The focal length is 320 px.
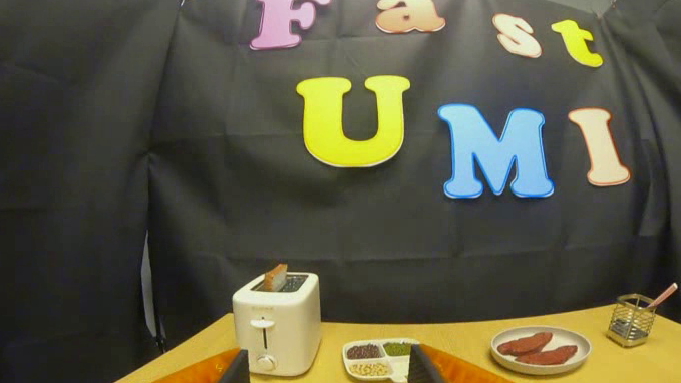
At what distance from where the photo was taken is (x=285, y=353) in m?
0.435

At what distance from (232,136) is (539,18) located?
123.1 cm

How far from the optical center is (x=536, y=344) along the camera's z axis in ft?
1.521

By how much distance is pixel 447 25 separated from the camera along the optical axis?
2.965 feet

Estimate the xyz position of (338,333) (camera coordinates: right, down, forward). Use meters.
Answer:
(-0.002, 0.362, 0.659)

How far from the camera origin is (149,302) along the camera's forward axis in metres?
0.829

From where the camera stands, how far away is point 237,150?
867mm

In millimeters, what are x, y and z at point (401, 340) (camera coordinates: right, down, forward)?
(129, 346, 588)

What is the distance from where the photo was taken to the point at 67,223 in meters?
0.566

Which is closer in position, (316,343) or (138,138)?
(316,343)

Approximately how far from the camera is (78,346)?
0.508m

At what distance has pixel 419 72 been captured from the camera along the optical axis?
34.76 inches

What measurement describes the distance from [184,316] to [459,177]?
92.3cm

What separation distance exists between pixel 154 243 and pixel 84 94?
553mm

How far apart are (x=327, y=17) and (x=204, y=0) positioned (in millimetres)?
521

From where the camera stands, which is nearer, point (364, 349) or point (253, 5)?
point (364, 349)

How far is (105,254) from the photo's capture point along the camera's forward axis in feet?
2.212

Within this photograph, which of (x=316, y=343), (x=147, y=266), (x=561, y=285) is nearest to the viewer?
(x=316, y=343)

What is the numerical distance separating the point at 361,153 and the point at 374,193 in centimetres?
12.4

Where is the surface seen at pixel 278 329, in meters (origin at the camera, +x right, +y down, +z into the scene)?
(-0.093, 0.237, 0.440)

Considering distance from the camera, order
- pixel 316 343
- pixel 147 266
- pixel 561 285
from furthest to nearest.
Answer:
1. pixel 147 266
2. pixel 561 285
3. pixel 316 343

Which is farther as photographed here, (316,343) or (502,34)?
(502,34)

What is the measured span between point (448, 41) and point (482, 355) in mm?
996
